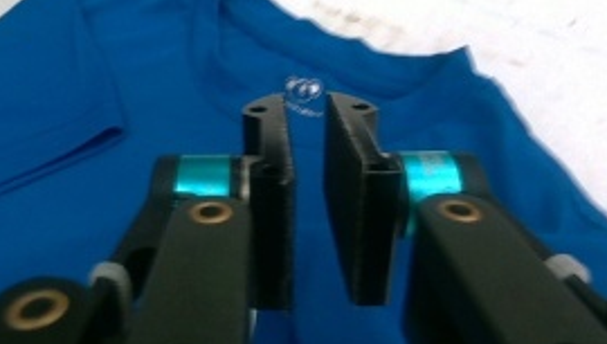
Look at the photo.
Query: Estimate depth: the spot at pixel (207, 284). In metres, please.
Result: It's roughly 0.058 metres from the lens.
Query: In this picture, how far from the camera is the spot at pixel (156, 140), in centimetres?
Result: 20.3 centimetres or so.
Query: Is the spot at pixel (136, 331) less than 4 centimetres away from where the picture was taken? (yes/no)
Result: No
